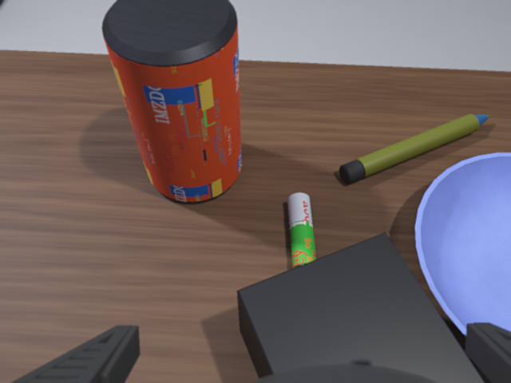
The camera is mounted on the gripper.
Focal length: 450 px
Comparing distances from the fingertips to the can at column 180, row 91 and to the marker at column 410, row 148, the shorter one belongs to the can.
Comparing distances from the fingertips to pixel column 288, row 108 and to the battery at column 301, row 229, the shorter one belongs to the battery at column 301, row 229.
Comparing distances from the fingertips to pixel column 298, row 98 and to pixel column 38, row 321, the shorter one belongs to pixel column 38, row 321.
